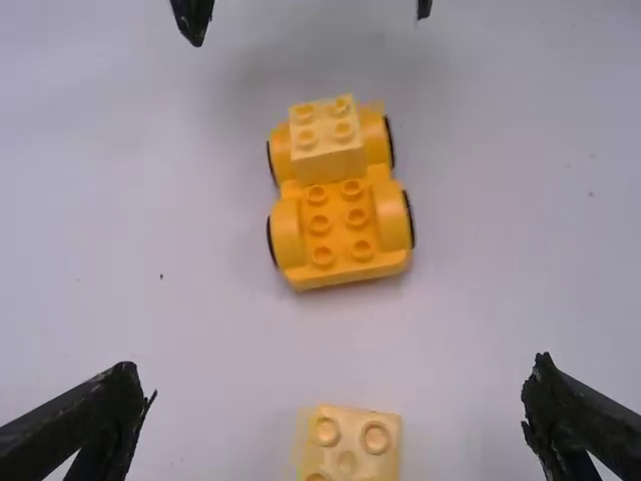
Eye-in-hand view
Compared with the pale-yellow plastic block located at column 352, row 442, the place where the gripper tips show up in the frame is higher.
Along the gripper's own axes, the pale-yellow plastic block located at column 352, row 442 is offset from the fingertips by 0.007 meters right, 0.036 meters down and 0.012 meters forward.
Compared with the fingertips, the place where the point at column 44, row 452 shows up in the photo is lower.
